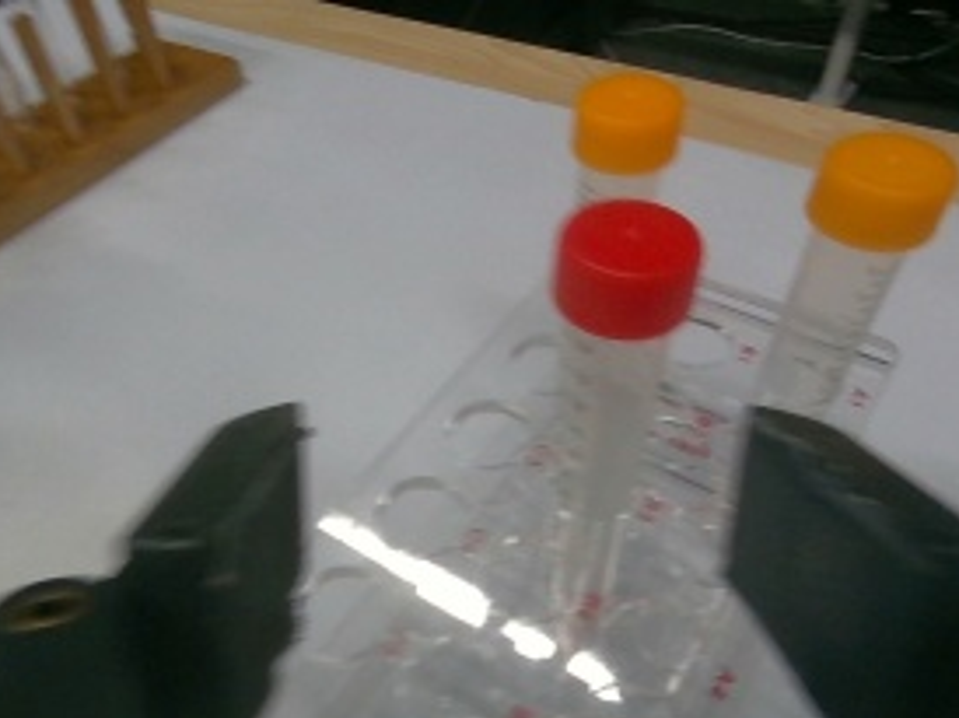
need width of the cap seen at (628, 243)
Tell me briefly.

In reality, the cap seen at (628, 243) is 1.9cm wide.

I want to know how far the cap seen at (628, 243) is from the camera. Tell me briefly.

The estimated depth of the cap seen at (628, 243) from the camera is 10.5cm.

